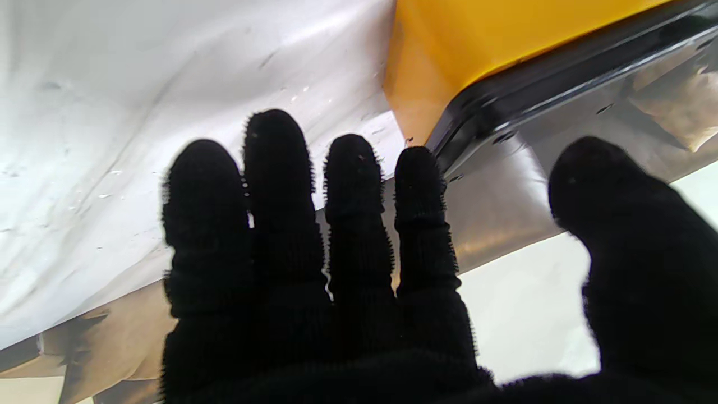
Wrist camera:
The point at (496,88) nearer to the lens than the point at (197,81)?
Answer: yes
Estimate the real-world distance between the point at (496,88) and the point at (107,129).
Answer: 17.8 cm
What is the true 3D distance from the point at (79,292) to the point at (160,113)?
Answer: 35.9 cm
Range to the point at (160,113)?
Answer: 15.2 cm
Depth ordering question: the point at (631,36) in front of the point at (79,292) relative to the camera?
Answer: yes
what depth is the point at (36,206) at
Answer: 17.8 cm
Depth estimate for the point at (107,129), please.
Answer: 14.7 cm
